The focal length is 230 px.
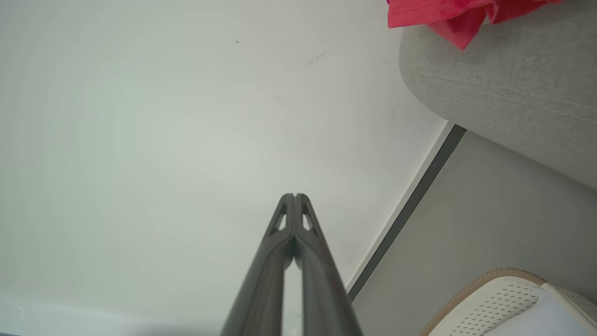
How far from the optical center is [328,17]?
1.451 feet

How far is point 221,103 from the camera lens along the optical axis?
509 mm

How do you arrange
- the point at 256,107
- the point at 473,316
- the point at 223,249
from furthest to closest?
1. the point at 223,249
2. the point at 256,107
3. the point at 473,316

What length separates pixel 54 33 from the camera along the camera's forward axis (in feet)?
1.358

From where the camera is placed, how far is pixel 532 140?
7.51 inches

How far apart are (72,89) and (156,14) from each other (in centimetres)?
25.1

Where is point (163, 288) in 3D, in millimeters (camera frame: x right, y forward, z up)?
(-467, 800, -366)

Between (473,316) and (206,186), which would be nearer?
(473,316)

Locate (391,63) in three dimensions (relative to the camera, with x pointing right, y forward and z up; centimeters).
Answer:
(21.4, 49.4, 27.3)

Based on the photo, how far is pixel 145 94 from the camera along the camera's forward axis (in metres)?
0.487

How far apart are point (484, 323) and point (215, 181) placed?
648 mm

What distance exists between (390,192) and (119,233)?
2.683ft

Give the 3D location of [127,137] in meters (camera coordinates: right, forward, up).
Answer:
(-0.397, 0.532, 0.115)

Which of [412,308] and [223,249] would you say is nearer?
[412,308]

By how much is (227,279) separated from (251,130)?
54.2cm

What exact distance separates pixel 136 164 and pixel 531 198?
87.2 centimetres

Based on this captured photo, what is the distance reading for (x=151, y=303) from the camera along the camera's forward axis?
2.752ft

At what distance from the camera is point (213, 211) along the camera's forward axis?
2.142ft

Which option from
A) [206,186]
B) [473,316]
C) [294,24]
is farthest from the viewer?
[206,186]

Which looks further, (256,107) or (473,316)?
(256,107)

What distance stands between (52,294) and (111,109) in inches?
31.27

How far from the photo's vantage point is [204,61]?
0.466 metres

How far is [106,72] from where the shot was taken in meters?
0.460
